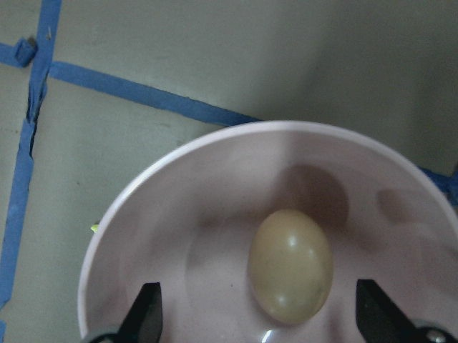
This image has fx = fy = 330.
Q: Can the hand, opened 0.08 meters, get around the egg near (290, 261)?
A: Yes.
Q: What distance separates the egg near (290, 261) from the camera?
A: Around 16.0 centimeters.
